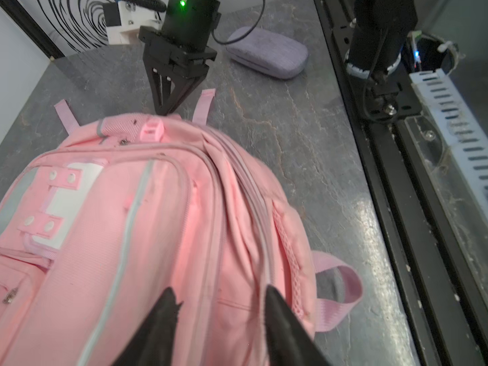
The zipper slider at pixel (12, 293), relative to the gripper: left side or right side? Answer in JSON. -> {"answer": "left"}
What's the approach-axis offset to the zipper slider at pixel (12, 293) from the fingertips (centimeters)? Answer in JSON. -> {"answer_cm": 8.6}
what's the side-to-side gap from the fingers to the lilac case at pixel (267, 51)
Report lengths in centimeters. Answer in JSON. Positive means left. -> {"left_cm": -8.0}
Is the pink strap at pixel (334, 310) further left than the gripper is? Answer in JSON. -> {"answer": false}
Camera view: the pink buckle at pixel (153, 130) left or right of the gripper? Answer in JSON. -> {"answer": "left"}
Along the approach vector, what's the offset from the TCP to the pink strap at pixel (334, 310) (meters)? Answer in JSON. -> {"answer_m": 0.071}
